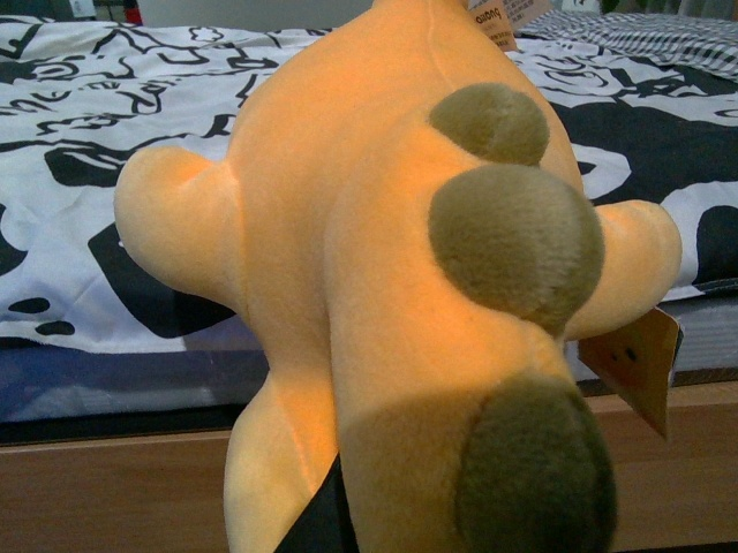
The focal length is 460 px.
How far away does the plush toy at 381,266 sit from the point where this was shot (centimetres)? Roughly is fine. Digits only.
6
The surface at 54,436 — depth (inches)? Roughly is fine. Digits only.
10
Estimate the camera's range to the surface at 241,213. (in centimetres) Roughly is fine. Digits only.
11
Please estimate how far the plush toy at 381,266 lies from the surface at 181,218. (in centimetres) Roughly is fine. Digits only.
7
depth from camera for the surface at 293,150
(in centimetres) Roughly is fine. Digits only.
10
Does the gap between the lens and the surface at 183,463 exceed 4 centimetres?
yes
